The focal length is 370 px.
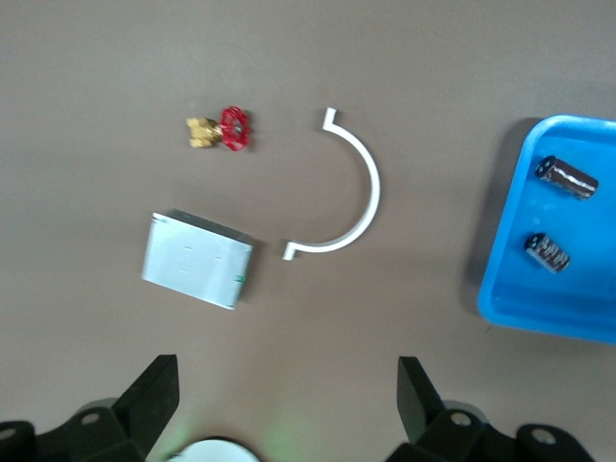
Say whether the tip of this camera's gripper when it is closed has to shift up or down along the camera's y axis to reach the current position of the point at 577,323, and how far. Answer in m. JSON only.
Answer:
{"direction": "down", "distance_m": 0.053}

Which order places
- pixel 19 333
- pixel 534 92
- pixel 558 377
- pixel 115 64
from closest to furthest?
1. pixel 534 92
2. pixel 115 64
3. pixel 558 377
4. pixel 19 333

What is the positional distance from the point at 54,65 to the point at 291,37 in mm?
305

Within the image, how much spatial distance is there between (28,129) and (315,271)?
43.1 centimetres

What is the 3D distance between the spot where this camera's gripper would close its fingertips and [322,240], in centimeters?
34.4

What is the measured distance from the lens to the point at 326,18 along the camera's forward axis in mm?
427

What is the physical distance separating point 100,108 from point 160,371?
462 millimetres

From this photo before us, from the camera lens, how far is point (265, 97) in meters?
0.458

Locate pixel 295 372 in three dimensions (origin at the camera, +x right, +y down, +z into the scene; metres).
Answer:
(-0.023, 0.208, 0.565)

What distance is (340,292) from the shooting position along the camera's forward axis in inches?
20.53

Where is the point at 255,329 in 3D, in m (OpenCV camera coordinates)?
(-0.082, 0.140, 0.551)

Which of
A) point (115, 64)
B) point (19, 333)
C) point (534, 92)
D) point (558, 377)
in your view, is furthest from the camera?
point (19, 333)

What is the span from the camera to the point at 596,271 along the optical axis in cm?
48.0

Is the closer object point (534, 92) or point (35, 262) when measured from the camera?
point (534, 92)

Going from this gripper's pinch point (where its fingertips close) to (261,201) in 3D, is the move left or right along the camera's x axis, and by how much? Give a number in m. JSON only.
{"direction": "left", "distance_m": 0.056}

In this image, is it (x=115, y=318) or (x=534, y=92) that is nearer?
(x=534, y=92)

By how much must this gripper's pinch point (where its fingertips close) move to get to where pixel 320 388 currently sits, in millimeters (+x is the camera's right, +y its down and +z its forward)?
(25, 173, 406)

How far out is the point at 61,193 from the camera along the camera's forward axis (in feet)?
1.700

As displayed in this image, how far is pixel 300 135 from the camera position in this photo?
1.531 ft

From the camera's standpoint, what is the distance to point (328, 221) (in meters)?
0.495

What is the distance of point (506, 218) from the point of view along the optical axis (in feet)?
1.448

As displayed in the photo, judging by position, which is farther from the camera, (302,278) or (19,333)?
(19,333)

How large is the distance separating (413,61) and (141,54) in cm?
32.9

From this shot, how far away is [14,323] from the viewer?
0.588 meters

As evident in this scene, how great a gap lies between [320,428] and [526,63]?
1.906ft

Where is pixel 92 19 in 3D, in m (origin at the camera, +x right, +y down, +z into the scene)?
(-0.266, -0.262, 0.450)

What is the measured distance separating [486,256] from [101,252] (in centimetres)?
53.8
